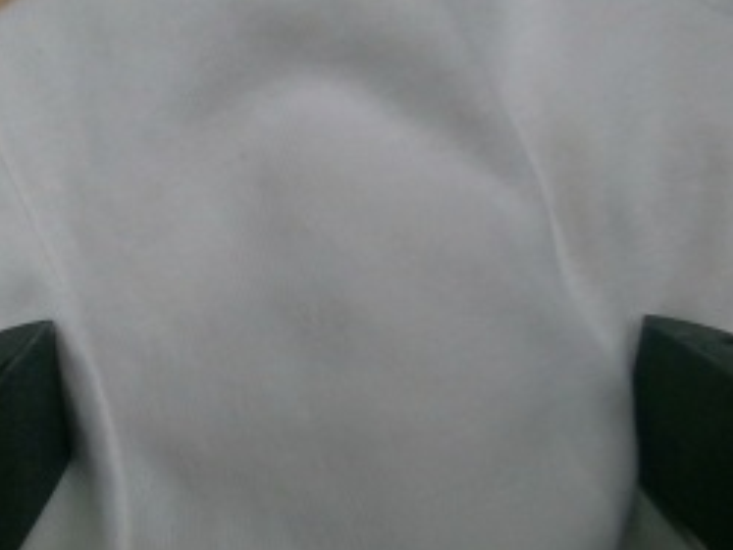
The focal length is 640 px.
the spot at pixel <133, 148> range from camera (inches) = 3.8
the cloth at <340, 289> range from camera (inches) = 3.7
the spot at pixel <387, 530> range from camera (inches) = 3.3
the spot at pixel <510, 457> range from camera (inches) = 3.5
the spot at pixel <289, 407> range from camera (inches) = 3.4
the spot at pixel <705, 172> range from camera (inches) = 4.4
